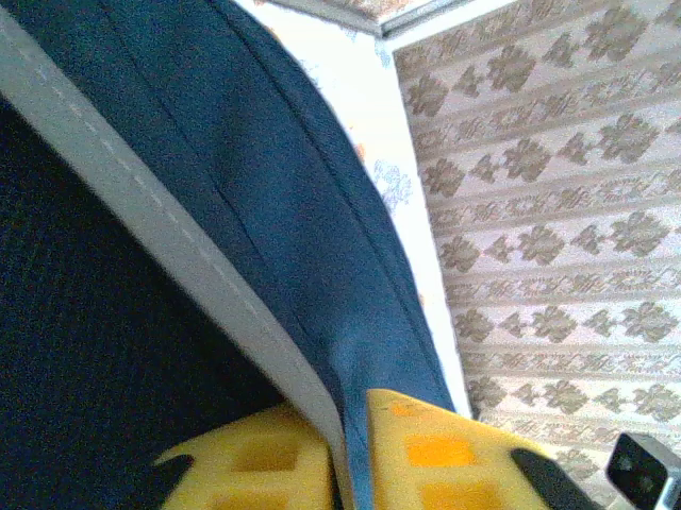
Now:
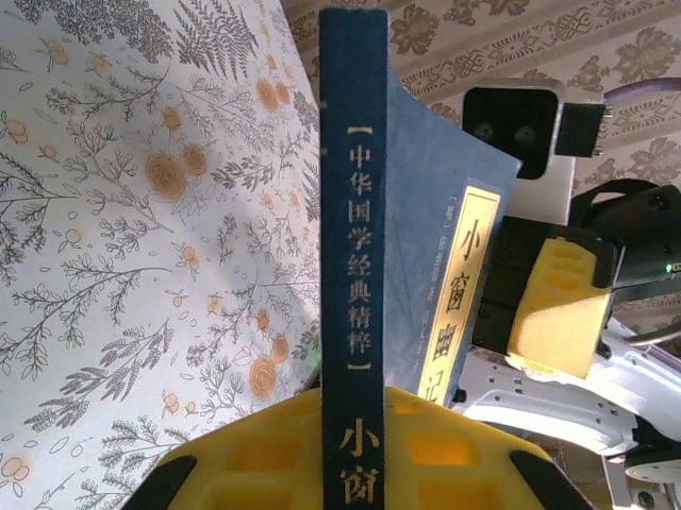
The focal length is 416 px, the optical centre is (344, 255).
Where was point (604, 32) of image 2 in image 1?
out of view
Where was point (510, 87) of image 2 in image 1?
moved
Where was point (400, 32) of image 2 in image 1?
[527, 244]
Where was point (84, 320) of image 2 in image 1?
out of view
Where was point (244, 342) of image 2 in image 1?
out of view
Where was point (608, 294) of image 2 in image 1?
out of view
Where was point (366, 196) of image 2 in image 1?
moved
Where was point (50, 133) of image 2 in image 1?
hidden
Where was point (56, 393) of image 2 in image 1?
out of view
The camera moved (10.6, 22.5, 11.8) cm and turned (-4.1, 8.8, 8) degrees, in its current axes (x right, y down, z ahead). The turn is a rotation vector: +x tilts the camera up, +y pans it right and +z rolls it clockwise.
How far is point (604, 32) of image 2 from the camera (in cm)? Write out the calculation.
Match in image 1: out of view, so can't triangulate
Estimated depth ≈ 52.9 cm
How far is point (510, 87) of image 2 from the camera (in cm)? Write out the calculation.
Match in image 1: it moved, so can't triangulate
Estimated depth ≈ 17.9 cm
